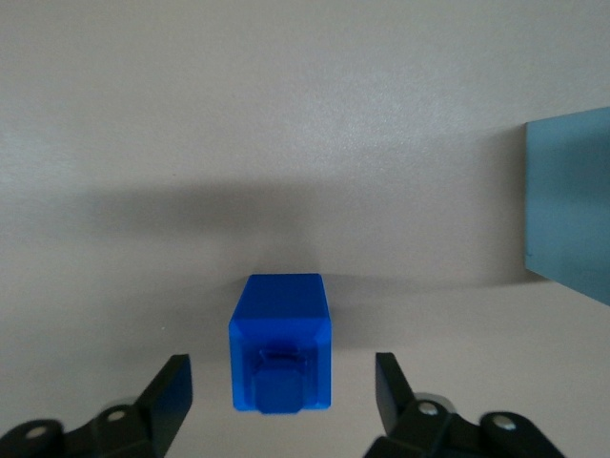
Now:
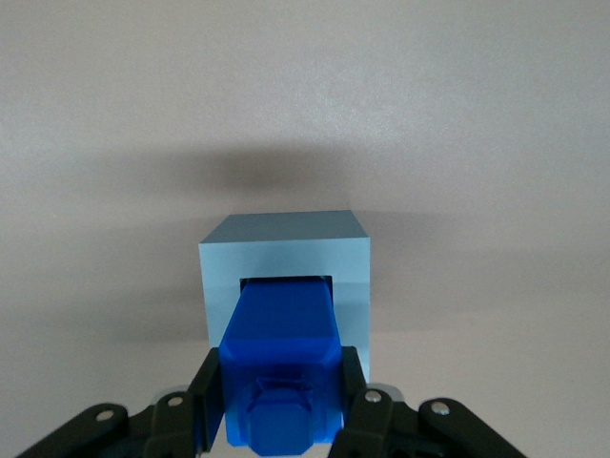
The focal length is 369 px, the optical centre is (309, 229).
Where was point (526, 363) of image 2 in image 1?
out of view
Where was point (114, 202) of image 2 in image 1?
[387, 109]
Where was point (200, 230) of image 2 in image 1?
[489, 143]
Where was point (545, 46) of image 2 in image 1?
out of view
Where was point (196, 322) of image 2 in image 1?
[470, 265]
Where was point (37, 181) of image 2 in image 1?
[293, 84]
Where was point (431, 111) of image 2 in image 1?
out of view
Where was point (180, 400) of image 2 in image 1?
on the gripper
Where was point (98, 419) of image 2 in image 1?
on the gripper
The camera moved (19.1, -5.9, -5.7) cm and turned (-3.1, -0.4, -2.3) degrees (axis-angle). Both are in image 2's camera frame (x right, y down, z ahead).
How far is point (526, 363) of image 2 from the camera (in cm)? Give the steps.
Same point in image 1: out of view, so can't triangulate
Estimated depth: about 30.1 cm
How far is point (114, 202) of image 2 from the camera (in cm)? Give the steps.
Same point in image 1: (387, 109)
Lens distortion: small
With the camera's turn undone = (387, 109) rotated by (3.1, 0.4, 2.3) degrees = (396, 90)
Disparity in x = 396 - 114 = 282 px
Pixels from centre = 396 - 309 = 87 px
Depth = (focal length * move right - pixels from centre * move ahead) / disparity = (369 * 19.1 - 87 * (-5.7)) / 282 = (7047.9 - (-495.9)) / 282 = 7543.8 / 282 = 26.8 cm
